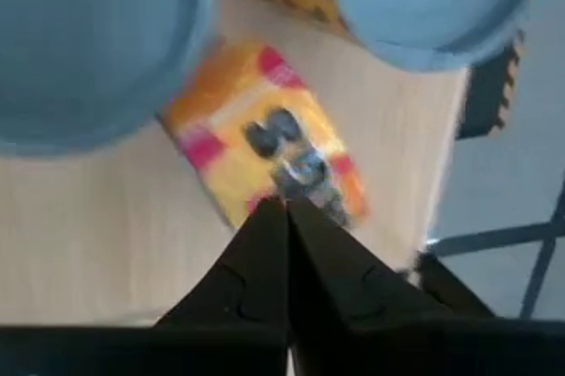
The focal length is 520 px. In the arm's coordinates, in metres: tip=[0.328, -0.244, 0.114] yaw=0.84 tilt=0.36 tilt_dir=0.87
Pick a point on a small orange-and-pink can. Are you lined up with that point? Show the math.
Small orange-and-pink can: pixel (260, 155)
Spot straight below the gripper: (255, 195)
Error right in the image ≈ 0.003 m
Error up in the image ≈ 0.009 m
Image right, in the arm's axes = (cos(yaw), sin(yaw)) = (cos(0.84), sin(0.84)) = (0.667, 0.745)
Image up, in the arm's axes = (-sin(yaw), cos(yaw)) = (-0.745, 0.667)
Move = error right * image right + error up * image up = 0.003 * (0.667, 0.745) + 0.009 * (-0.745, 0.667) = (-0.005, 0.008) m
New position = tip + move = (0.328, -0.244) + (-0.005, 0.008) = (0.323, -0.236) m
Distance to move = sqrt((-0.005)^2 + 0.008^2) = 0.009 m
Lined up (within 0.02 m)? 0.009 < 0.02, so yes
